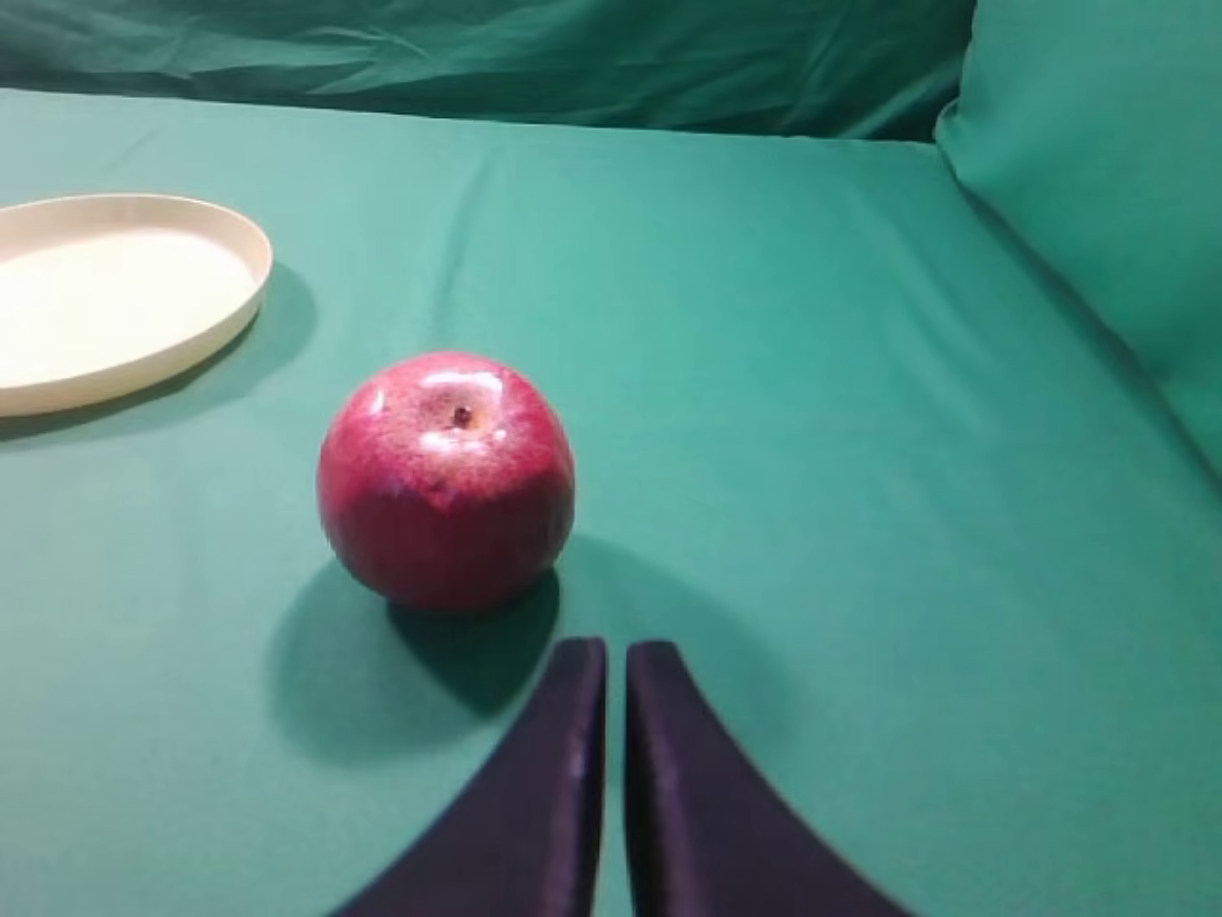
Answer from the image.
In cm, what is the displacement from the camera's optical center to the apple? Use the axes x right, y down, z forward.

(-4.6, 1.0, 26.4)

